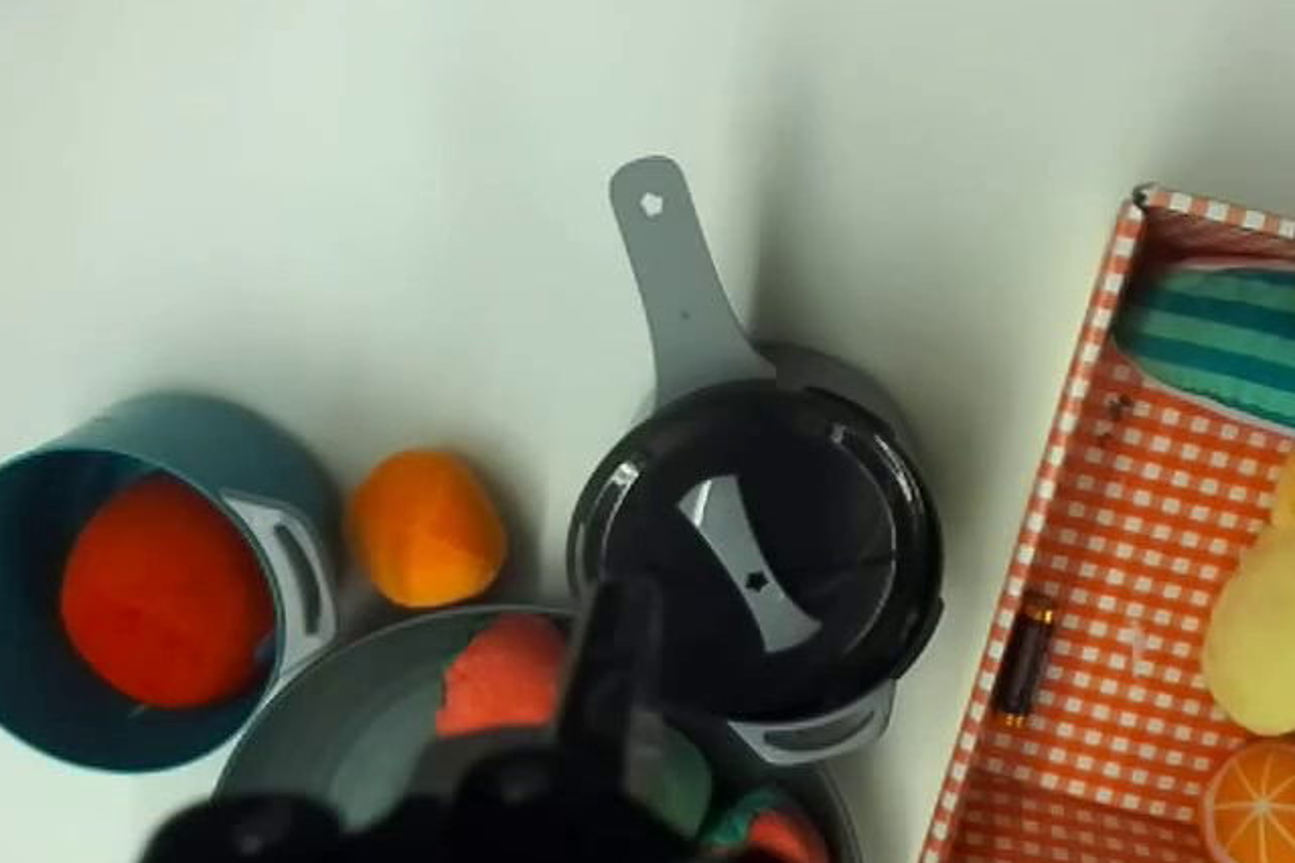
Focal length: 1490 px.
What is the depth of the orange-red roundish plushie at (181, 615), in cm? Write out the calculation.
Physical span ≈ 7.4 cm
Opposite edges: (88, 522), (248, 683)
Apparent span = sqrt((248 - 88)^2 + (683 - 522)^2) = 227 px
Distance from the camera = focal length * physical span / apparent span = 1490 * 7.4 / 227 = 48.6 cm
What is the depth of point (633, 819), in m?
0.112
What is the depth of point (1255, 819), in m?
0.521
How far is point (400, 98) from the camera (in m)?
0.508
